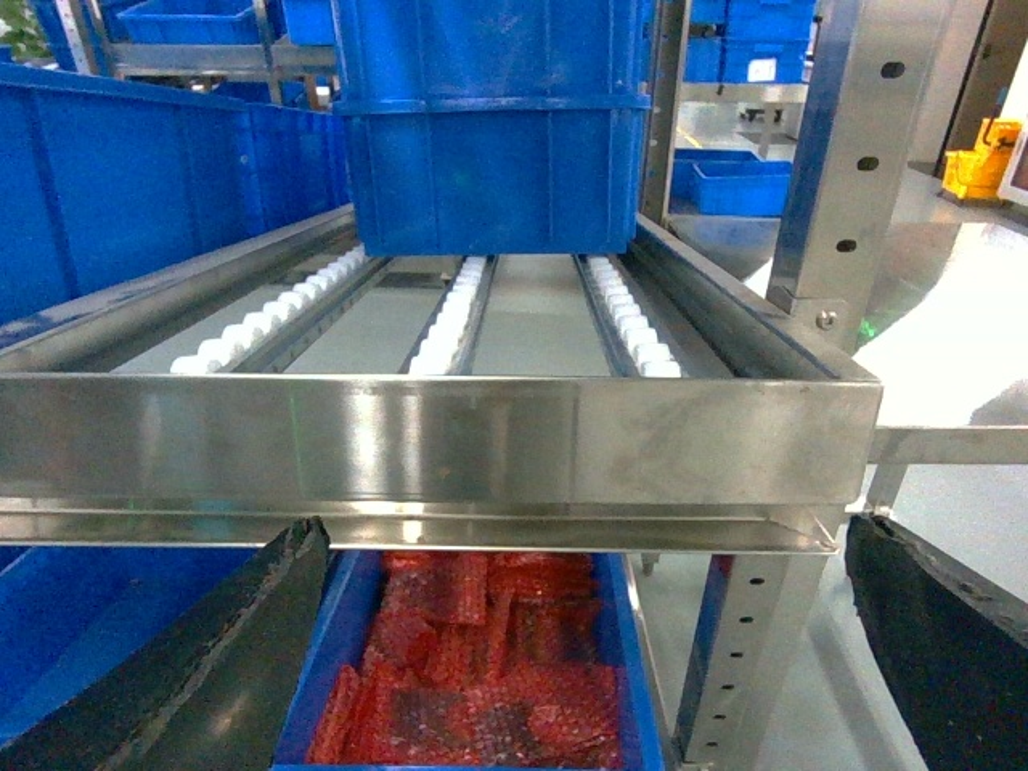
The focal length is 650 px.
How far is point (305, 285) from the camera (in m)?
0.602
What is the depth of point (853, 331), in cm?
42.7
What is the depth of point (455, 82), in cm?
68.8
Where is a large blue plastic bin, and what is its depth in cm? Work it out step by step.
Position in the image: (493, 113)
Edges: (347, 127), (641, 127)
Apparent size = 641 − 347 = 294 px
Real size ≈ 32.0 cm
Distance from the camera = focal length × real size ÷ apparent size = 650 × 32.0 ÷ 294 = 70.7 cm
